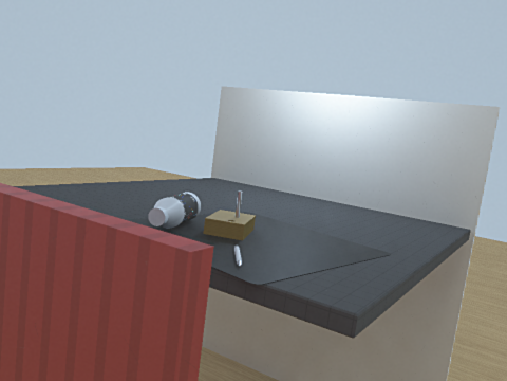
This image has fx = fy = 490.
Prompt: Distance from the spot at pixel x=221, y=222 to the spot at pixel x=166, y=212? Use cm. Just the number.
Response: 9.5

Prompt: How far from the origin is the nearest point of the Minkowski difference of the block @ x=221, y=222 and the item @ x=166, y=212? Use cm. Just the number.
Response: 3.5

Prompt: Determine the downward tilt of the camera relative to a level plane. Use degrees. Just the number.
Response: 8

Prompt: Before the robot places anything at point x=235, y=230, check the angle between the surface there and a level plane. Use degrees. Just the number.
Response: 90

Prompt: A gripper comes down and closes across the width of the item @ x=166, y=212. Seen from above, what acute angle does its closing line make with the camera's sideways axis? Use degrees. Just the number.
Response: 12

